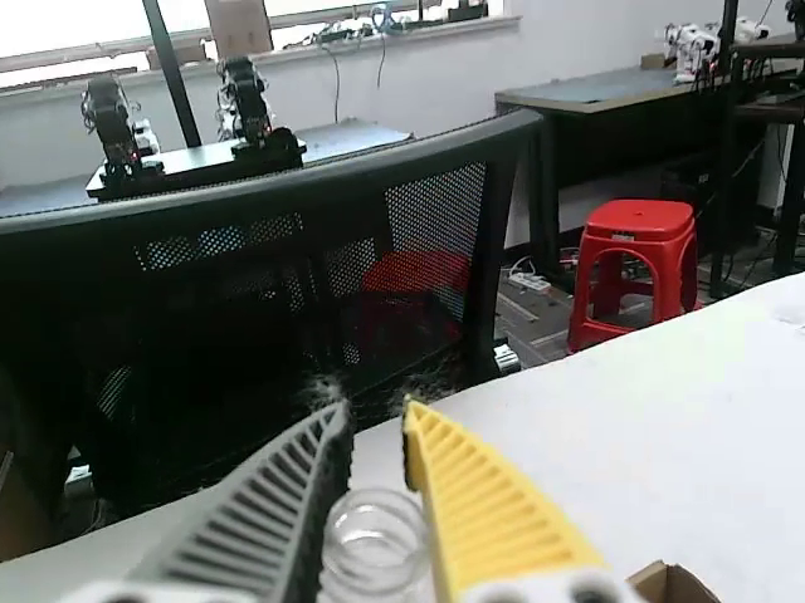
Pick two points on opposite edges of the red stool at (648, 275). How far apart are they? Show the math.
Actual size ≈ 37.8 cm
Edge pixels: (575, 275), (696, 275)
Apparent size = 696 - 575 = 121 px
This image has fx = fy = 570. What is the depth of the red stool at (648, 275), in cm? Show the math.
Distance = focal length × actual size / apparent size = 570 × 37.8 / 121 = 178.1 cm
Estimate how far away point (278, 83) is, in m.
2.155
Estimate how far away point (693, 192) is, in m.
2.431
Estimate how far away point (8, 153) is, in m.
1.968
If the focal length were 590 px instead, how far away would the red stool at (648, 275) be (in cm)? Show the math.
Distance = focal length × actual size / apparent size = 590 × 37.8 / 121 = 184.3 cm
